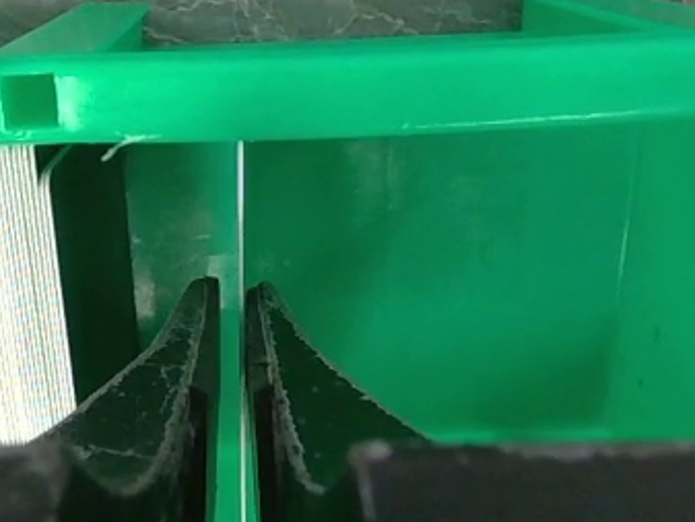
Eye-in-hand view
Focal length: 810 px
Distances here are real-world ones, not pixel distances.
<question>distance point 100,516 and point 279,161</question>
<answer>5.7 inches</answer>
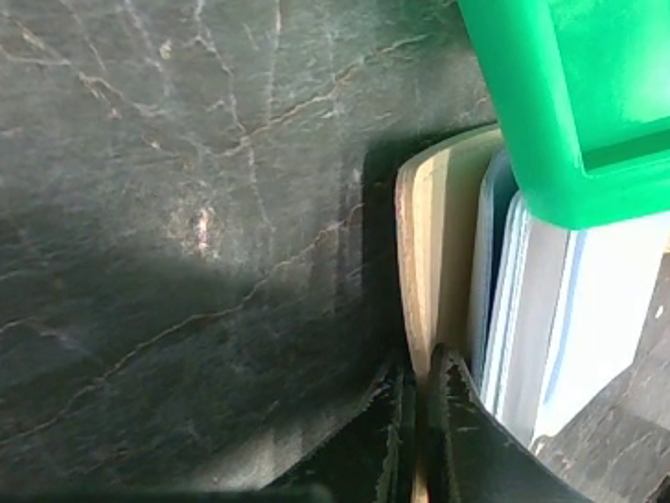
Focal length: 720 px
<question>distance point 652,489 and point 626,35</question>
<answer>15.5 inches</answer>
